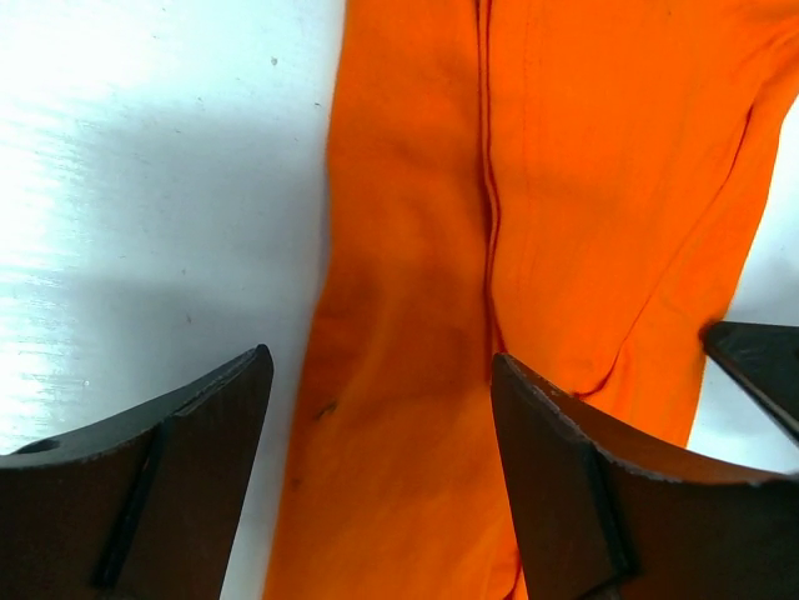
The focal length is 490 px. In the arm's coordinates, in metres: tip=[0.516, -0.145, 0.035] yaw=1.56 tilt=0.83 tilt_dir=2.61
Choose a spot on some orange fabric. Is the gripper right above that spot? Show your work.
Orange fabric: pixel (551, 168)
Where the gripper would land: (356, 347)
Error right in the image ≈ 0.073 m
Error up in the image ≈ 0.061 m
Image right, in the arm's axes = (cos(yaw), sin(yaw)) = (cos(1.56), sin(1.56)) = (0.011, 1.000)
Image up, in the arm's axes = (-sin(yaw), cos(yaw)) = (-1.000, 0.011)
Move = error right · image right + error up · image up = 0.073 · (0.011, 1.000) + 0.061 · (-1.000, 0.011) = (-0.060, 0.074) m
Goal = tip + move = (0.516, -0.145) + (-0.060, 0.074) = (0.456, -0.071) m
Length of the move = √((-0.060)² + 0.074²) = 0.095 m
Lined up (within 0.02 m)? 0.095 ≥ 0.02, so no
